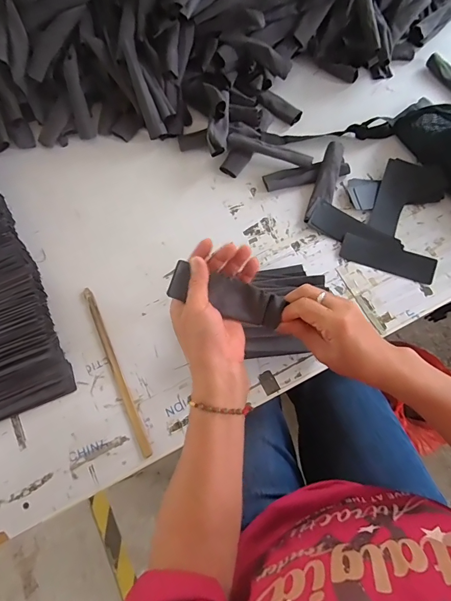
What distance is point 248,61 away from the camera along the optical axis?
71.3cm

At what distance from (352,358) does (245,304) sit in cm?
12.3

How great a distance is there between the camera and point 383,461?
545 millimetres

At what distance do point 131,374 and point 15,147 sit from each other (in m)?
0.498

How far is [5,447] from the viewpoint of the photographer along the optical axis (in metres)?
0.523

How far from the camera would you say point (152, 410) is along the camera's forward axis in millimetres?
538

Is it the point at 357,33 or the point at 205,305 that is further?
the point at 357,33

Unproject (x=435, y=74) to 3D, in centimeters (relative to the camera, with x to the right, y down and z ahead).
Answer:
(41.5, -44.8, 73.5)

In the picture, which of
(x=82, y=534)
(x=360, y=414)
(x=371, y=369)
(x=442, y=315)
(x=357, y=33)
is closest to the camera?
(x=371, y=369)

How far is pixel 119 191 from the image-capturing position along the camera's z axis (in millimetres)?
658

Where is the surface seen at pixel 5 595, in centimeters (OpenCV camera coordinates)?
(-65.2, 87.6, 112.1)

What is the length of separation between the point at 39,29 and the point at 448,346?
1454mm

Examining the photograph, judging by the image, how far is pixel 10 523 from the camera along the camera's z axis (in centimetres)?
49.2

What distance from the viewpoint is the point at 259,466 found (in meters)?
0.556

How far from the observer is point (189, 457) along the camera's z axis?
1.195 ft

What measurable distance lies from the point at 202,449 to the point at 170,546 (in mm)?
89

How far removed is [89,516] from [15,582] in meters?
0.269

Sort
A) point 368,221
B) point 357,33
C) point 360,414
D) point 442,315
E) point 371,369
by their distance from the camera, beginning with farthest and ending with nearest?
point 442,315 > point 357,33 > point 368,221 > point 360,414 > point 371,369

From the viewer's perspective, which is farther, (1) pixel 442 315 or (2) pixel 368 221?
(1) pixel 442 315

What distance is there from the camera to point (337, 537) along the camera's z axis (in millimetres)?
328

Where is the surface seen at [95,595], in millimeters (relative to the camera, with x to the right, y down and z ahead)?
(-383, 869, 1117)

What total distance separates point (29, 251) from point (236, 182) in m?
0.375

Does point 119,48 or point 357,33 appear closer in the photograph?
point 119,48
